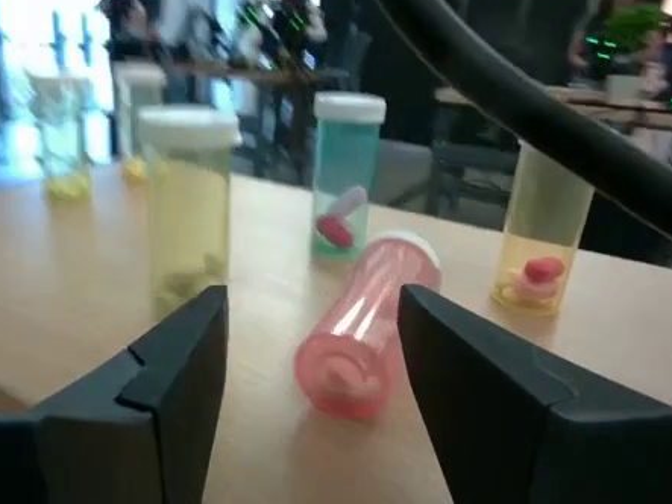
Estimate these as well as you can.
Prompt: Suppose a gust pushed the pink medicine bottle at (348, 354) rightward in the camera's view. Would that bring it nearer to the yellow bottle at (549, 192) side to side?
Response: Yes

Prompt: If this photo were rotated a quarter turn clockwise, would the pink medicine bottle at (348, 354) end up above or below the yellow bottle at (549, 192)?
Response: Above

